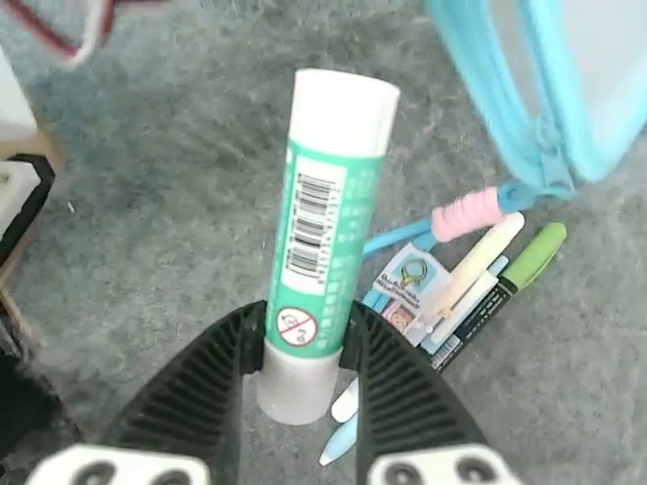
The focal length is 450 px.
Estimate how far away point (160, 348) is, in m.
0.226
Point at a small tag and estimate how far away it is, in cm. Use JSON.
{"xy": [404, 278], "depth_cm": 23.1}
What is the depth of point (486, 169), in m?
0.240
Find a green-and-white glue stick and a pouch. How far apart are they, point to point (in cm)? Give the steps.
Green-and-white glue stick: at (326, 222), depth ≈ 10.1 cm
Pouch: at (566, 81), depth ≈ 13.1 cm
Offset in the image plane ≈ 8.0 cm
Depth offset = 13.1 - 10.1 = 3.0 cm
Total distance = √(offset in the image plane² + depth offset²) = √(8.0² + 3.0²) = 8.5 cm
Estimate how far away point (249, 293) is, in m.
0.229
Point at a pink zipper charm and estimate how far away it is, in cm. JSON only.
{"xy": [470, 210], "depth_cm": 21.3}
